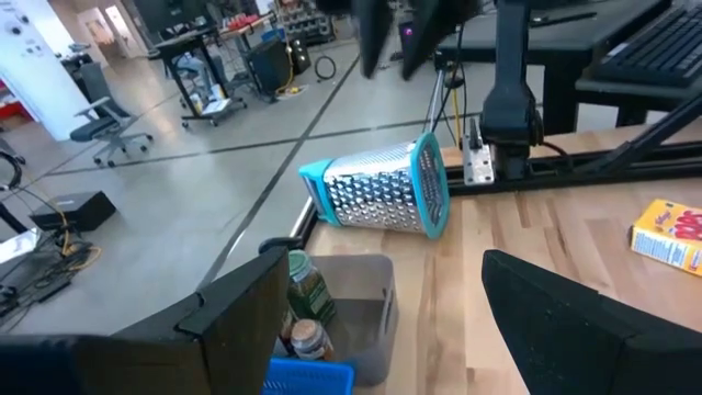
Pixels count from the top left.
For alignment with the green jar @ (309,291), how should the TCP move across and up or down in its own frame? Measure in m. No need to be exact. Shift 0.07 metres to the left and 0.20 metres down.
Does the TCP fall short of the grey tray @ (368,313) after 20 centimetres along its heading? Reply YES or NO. YES.
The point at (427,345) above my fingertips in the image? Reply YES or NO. NO.
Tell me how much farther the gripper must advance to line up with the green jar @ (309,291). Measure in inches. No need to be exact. Roughly 11 inches.
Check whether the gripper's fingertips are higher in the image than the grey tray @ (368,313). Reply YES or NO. YES.
